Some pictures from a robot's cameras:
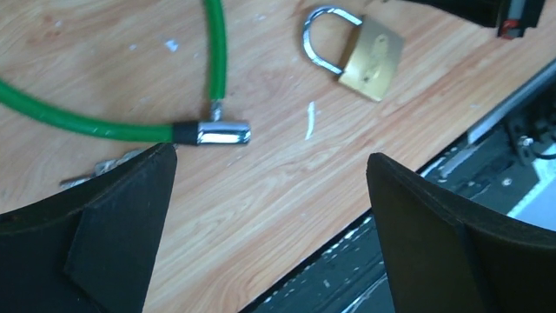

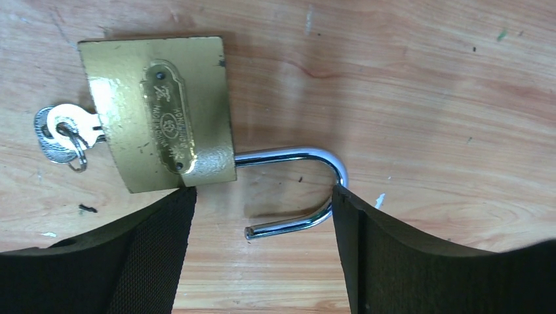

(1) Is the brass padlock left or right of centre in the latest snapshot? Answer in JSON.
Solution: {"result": "left"}
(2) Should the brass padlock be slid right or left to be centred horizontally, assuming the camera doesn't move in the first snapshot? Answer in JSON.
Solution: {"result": "left"}
